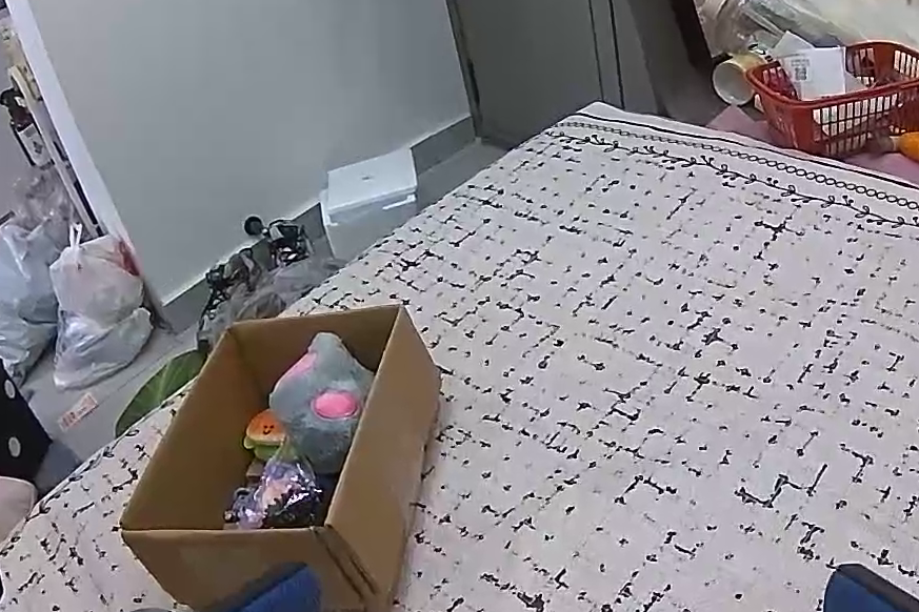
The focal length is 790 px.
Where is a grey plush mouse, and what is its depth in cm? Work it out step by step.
Location: (321, 394)
Edge pixels: (292, 446), (359, 363)
Apparent span = sqrt((359 - 292)**2 + (446 - 363)**2) = 107 px
True span ~ 6.8 cm
Depth = focal length * true span / apparent span = 790 * 6.8 / 107 = 50.2 cm
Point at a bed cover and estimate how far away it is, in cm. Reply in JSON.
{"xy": [724, 366], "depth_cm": 56.2}
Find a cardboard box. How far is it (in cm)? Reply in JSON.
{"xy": [210, 423], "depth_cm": 51.9}
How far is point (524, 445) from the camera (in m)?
0.539
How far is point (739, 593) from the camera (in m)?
0.417
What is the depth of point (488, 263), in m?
0.705
